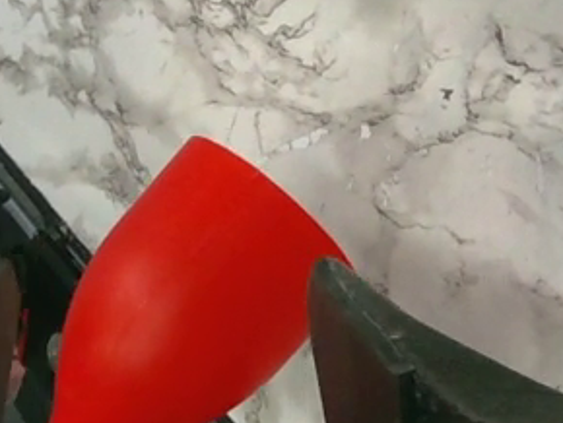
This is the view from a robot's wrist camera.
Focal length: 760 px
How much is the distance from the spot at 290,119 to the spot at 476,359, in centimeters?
33.3 cm
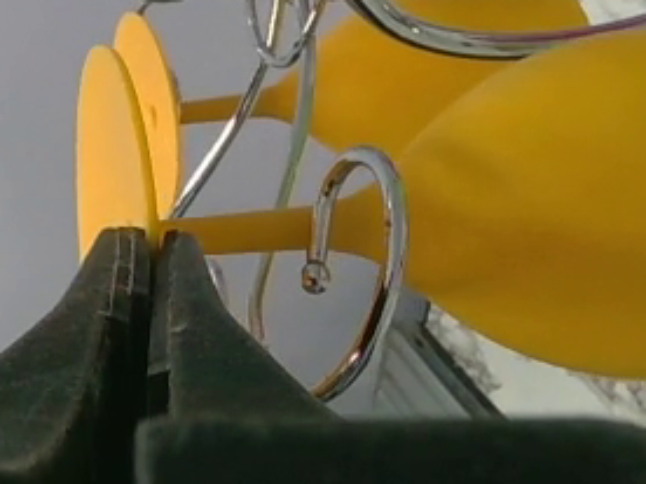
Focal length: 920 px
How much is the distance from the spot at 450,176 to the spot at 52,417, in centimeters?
12.1 cm
